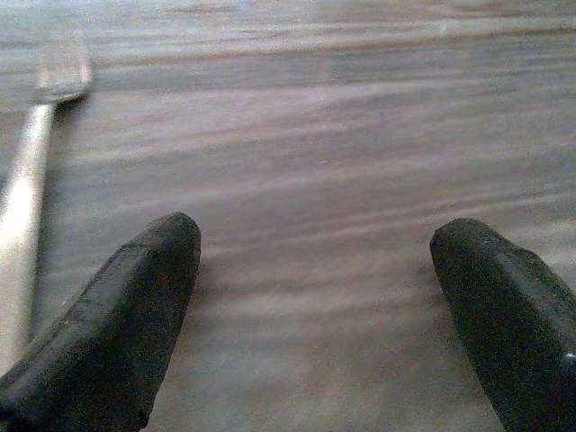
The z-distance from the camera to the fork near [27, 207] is 4 in.
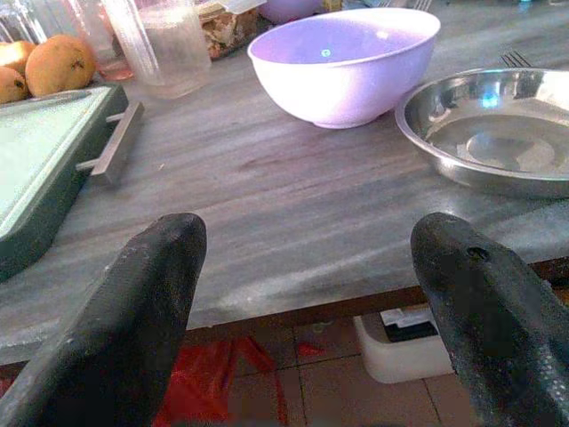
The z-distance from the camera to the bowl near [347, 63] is 8 in.
